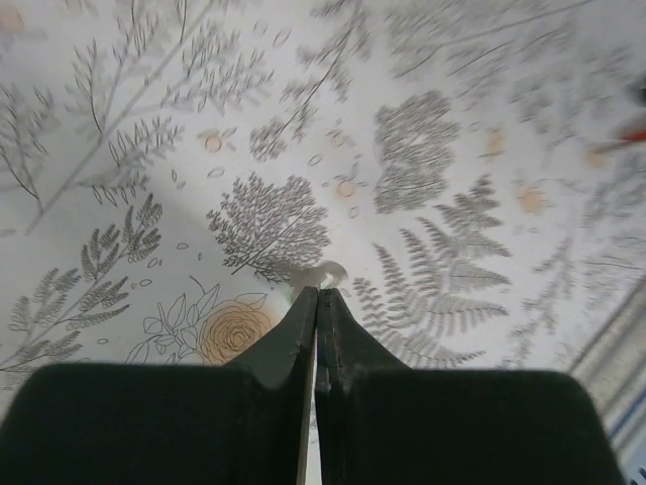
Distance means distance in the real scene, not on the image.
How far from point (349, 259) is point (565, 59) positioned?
0.614 feet

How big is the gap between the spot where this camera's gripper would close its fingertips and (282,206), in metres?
0.072

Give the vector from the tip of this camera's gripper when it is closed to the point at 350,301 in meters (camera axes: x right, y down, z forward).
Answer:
(0.018, 0.012, 0.071)

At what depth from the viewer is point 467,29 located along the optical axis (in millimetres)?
224

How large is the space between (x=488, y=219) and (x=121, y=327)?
0.696ft

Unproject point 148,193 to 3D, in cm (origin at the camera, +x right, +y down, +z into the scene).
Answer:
(-8.5, -2.6, 18.8)

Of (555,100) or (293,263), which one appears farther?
(555,100)

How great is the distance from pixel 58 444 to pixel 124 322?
18.0cm

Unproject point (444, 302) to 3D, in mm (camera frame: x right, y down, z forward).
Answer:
(72, 33, 236)

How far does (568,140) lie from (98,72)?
0.270 metres

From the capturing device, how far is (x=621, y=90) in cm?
25.7

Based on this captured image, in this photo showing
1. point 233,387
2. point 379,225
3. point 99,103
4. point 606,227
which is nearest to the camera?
point 233,387

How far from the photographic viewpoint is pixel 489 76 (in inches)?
9.06

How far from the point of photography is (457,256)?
0.235 metres

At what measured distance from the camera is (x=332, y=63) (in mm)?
206

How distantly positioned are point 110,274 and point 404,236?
0.506 feet

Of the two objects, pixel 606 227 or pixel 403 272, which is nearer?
pixel 403 272

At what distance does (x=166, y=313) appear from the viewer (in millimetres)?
195

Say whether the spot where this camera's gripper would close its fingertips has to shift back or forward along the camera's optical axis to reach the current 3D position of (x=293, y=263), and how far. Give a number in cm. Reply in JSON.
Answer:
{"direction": "forward", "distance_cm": 6.0}

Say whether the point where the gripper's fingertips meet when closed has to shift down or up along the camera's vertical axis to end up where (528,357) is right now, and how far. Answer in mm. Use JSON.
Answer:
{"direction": "down", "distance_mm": 54}

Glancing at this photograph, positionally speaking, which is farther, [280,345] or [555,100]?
[555,100]

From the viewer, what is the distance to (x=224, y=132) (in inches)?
7.67

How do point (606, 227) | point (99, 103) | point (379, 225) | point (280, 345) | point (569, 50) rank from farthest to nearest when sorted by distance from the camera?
1. point (606, 227)
2. point (569, 50)
3. point (379, 225)
4. point (99, 103)
5. point (280, 345)

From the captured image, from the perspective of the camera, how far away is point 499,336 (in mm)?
249

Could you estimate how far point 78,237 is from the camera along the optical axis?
0.597ft

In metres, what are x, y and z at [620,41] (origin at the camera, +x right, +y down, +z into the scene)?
(0.192, -0.134, 0.253)

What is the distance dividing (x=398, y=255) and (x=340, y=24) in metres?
0.128
